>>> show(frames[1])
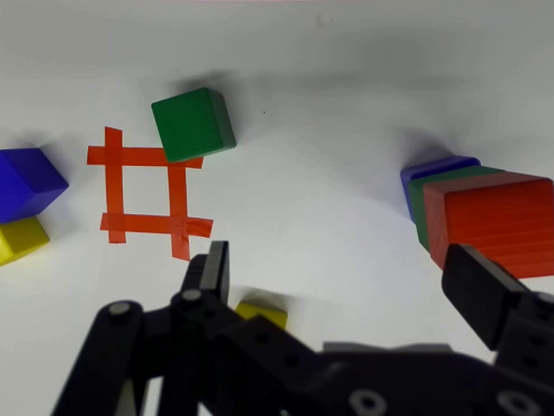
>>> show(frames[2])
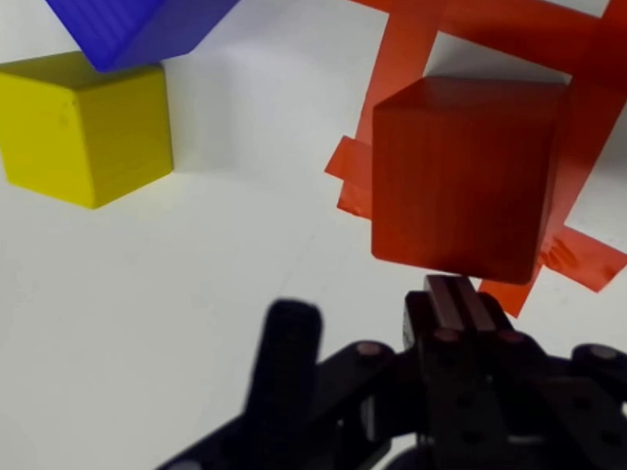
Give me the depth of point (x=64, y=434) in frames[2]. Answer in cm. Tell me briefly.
Somewhere near 42.5 centimetres.
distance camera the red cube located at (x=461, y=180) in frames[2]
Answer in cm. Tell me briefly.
The depth is 14.6 centimetres.
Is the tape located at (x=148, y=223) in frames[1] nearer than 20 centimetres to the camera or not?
Nope
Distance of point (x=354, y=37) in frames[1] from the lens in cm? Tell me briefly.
Maybe 33.5 centimetres.
